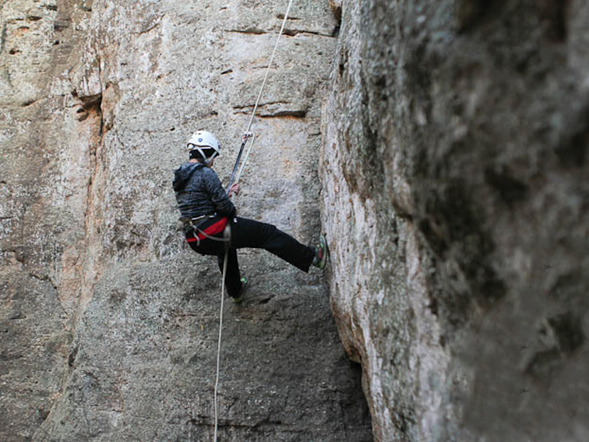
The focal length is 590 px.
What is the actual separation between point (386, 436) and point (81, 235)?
406 cm

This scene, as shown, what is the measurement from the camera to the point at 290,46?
5.36 m

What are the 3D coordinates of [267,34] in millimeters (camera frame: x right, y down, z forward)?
(-247, -1705, 5383)

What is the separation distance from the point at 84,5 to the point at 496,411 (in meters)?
6.69

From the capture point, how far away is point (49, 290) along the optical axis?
19.7 feet

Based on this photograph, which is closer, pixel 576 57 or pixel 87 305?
pixel 576 57

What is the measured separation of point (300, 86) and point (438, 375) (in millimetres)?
3216

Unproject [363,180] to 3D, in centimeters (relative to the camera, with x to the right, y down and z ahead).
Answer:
(39, -23, 338)

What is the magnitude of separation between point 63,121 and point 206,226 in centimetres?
323

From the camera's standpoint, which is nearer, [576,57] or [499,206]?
[576,57]

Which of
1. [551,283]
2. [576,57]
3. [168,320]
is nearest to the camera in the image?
[576,57]

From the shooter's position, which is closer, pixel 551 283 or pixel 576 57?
pixel 576 57

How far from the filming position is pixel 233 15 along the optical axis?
5424mm

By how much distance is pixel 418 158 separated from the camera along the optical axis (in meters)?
2.46

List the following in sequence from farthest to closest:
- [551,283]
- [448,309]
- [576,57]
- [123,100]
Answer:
[123,100], [448,309], [551,283], [576,57]

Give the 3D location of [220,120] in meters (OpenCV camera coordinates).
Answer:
(-0.65, -0.88, 5.12)

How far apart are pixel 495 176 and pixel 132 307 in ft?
11.7

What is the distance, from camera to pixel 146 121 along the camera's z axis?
211 inches

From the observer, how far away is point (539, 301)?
215 centimetres

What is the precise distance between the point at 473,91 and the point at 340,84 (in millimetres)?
1969

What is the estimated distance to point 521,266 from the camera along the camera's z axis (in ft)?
6.91

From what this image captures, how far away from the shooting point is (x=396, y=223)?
9.76 feet

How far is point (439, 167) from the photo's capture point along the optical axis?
2320 millimetres
